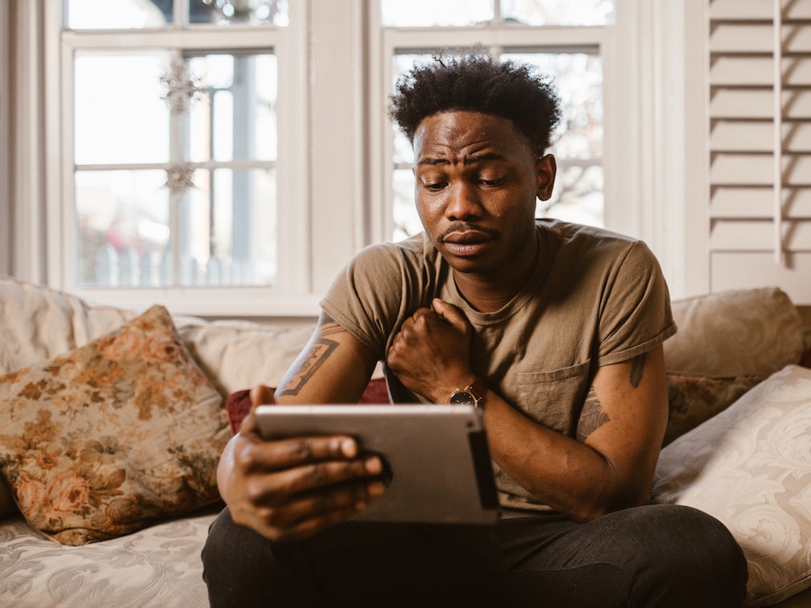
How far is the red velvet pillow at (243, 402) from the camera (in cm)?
164.5
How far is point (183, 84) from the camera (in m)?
2.336
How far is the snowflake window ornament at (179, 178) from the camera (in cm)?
233.4
